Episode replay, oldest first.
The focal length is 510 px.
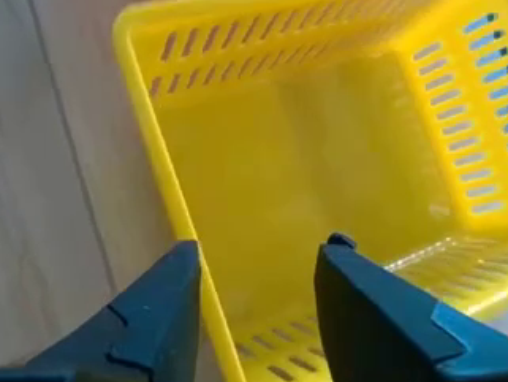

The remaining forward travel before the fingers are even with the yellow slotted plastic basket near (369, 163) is 11.3 centimetres.
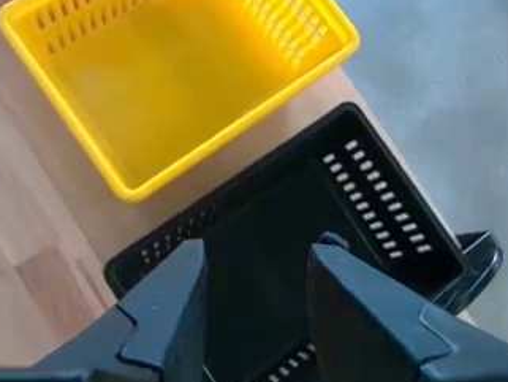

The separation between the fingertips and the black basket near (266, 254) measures 32.9 centimetres.
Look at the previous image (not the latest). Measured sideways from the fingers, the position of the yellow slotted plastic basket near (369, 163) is 5.8 centimetres right.
